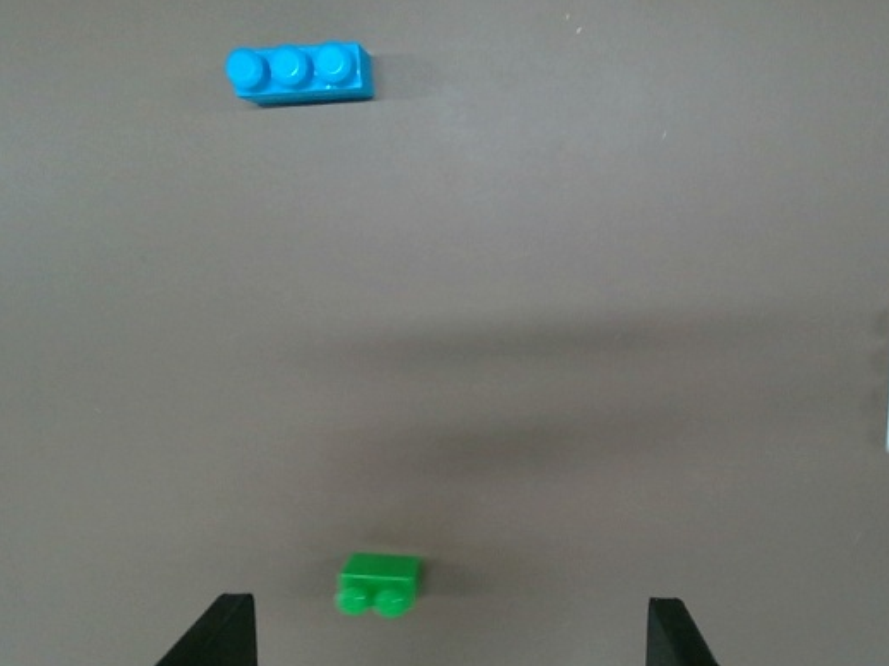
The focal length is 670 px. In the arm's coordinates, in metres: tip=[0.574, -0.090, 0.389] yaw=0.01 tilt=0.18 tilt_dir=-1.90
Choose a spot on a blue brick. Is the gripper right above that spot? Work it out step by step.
Blue brick: pixel (299, 72)
Where the gripper would land: (511, 315)
Error right in the image ≈ -0.143 m
Error up in the image ≈ 0.183 m
Image right, in the arm's axes = (cos(yaw), sin(yaw)) = (cos(0.01), sin(0.01)) = (1.000, 0.010)
Image up, in the arm's axes = (-sin(yaw), cos(yaw)) = (-0.010, 1.000)
Move = error right × image right + error up × image up = -0.143 × (1.000, 0.010) + 0.183 × (-0.010, 1.000) = (-0.145, 0.182) m
Target = tip + move = (0.574, -0.090) + (-0.145, 0.182) = (0.429, 0.092) m
Distance to move = √((-0.145)² + 0.182²) = 0.233 m
Lined up (within 0.02 m)? 0.233 ≥ 0.02, so no
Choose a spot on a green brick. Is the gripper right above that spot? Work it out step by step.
Green brick: pixel (383, 584)
Where the gripper would land: (511, 315)
Error right in the image ≈ -0.112 m
Error up in the image ≈ -0.224 m
Image right, in the arm's axes = (cos(yaw), sin(yaw)) = (cos(0.01), sin(0.01)) = (1.000, 0.010)
Image up, in the arm's axes = (-sin(yaw), cos(yaw)) = (-0.010, 1.000)
Move = error right × image right + error up × image up = -0.112 × (1.000, 0.010) + (-0.224) × (-0.010, 1.000) = (-0.110, -0.225) m
Target = tip + move = (0.574, -0.090) + (-0.110, -0.225) = (0.464, -0.315) m
Distance to move = √((-0.110)² + (-0.225)²) = 0.250 m
Lined up (within 0.02 m)? 0.250 ≥ 0.02, so no
